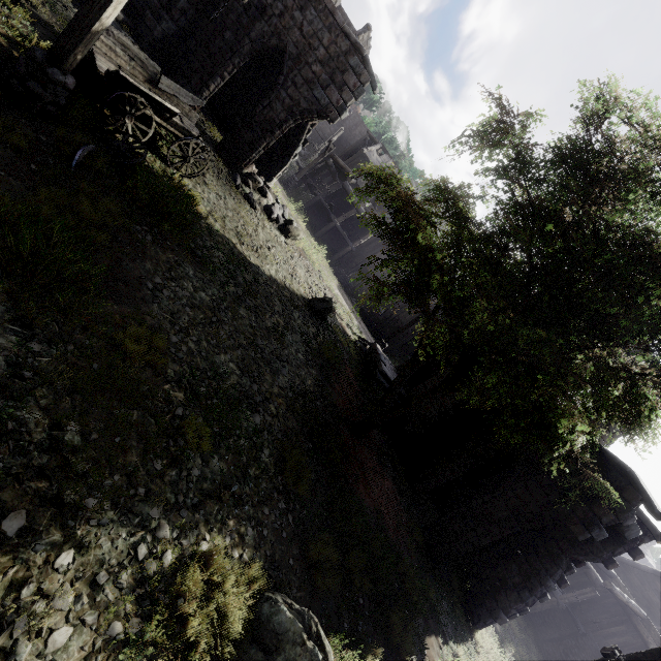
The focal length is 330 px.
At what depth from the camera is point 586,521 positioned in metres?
9.35

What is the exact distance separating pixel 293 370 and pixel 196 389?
4.07m

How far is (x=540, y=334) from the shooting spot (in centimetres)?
725

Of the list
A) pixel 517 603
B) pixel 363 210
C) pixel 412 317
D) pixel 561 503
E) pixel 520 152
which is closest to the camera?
pixel 520 152

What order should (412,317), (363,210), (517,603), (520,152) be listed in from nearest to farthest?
(520,152) → (517,603) → (363,210) → (412,317)

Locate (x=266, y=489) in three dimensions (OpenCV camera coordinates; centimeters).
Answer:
(-116, 290, 605)

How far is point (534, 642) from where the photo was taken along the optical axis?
18.5 m

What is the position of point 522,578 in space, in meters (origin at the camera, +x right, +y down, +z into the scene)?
(6.95, 9.01, 11.99)

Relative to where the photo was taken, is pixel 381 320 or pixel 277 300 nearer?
pixel 277 300

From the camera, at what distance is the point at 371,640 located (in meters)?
6.04

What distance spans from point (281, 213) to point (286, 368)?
1020 cm

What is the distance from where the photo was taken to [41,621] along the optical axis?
108 inches

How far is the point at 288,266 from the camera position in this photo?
47.8 feet

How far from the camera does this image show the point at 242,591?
4.30 meters

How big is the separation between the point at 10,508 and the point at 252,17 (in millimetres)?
16452

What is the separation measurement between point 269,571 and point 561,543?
12.4m

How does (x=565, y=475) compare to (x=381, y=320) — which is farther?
(x=381, y=320)

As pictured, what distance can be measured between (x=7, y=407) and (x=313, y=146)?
4915cm

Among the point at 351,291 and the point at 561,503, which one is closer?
the point at 561,503

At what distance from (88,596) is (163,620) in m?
0.86

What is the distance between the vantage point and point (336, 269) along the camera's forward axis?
86.2ft

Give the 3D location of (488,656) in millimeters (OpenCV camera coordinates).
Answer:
(5760, 11916, 12086)

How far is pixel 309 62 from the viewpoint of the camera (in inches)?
503
